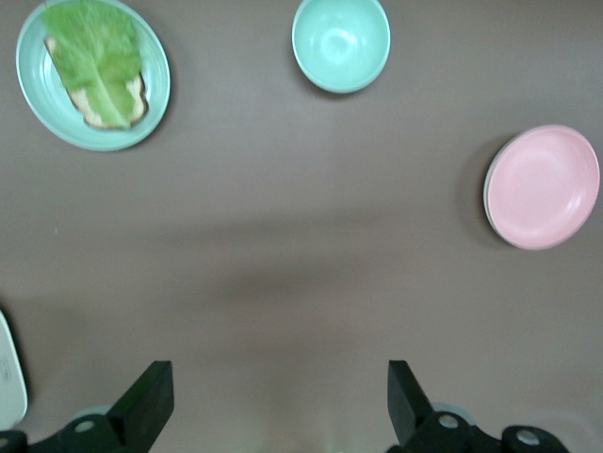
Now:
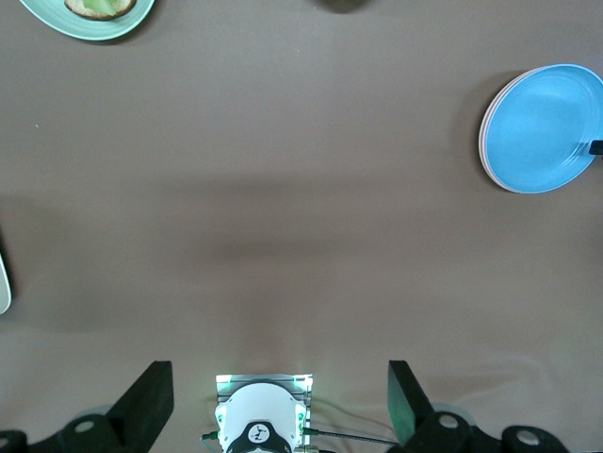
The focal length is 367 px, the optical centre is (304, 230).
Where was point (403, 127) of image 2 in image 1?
[408, 197]
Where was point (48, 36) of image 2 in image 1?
[68, 149]
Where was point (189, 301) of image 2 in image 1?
[211, 388]
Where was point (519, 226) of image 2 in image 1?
[535, 278]
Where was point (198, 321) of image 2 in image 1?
[221, 408]
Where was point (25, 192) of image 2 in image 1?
[44, 295]
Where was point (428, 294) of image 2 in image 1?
[453, 356]
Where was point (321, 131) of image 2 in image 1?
[330, 208]
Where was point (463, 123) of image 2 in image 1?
[464, 186]
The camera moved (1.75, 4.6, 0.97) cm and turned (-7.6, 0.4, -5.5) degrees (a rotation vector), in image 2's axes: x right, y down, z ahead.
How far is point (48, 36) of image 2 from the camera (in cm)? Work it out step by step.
In image 1: (68, 149)
Lens distortion: small
Corrected for the turn = (68, 149) rotated by (7.6, -0.4, 5.5) degrees = (66, 72)
Disparity in y = 72 − 36 = 36 px
Pixels from centre = 72 − 230 = -158 px
Depth = (focal length × move down − pixels from centre × move ahead) ÷ disparity = (367 × 4.6 − (-158) × 0.97) ÷ 36 = (1688.2 − (-153.26)) ÷ 36 = 1841.46 ÷ 36 = 51.2 cm
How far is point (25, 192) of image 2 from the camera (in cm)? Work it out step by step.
In image 1: (44, 295)
Lens distortion: small
Corrected for the turn = (44, 295) rotated by (7.6, -0.4, 5.5) degrees = (40, 221)
Disparity in y = 221 − 192 = 29 px
Pixels from centre = 221 − 230 = -9 px
Depth = (focal length × move down − pixels from centre × move ahead) ÷ disparity = (367 × 4.6 − (-9) × 0.97) ÷ 29 = (1688.2 − (-8.73)) ÷ 29 = 1696.93 ÷ 29 = 58.5 cm
